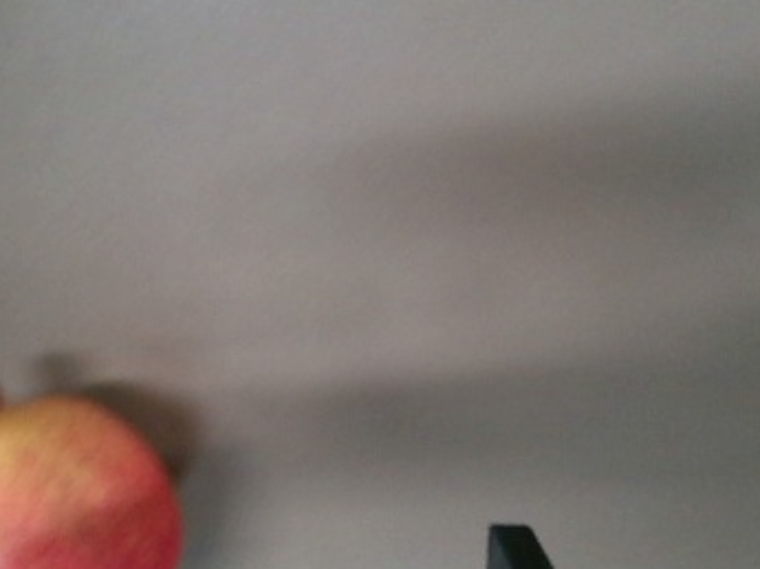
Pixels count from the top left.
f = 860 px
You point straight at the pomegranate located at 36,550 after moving five centimetres to the left and two centimetres down.
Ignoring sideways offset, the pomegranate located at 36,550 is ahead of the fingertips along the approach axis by three centimetres.
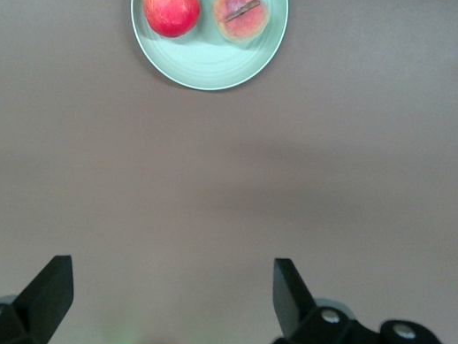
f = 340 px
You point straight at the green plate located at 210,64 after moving three centimetres to the right and thirteen centimetres up.
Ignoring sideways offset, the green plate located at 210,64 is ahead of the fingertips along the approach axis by thirty-eight centimetres.
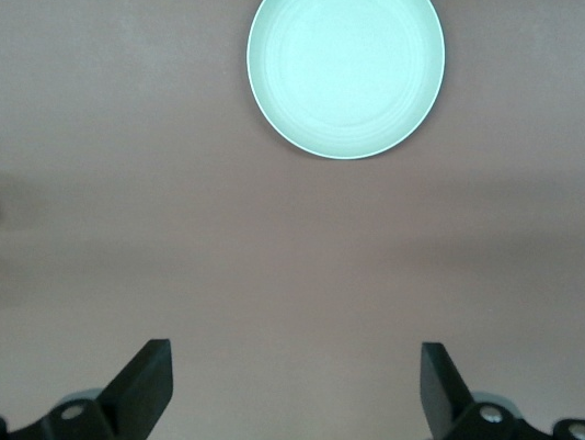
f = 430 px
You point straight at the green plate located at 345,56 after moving three centimetres to the right and nineteen centimetres up.
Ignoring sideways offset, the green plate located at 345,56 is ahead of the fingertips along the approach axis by thirty-six centimetres.
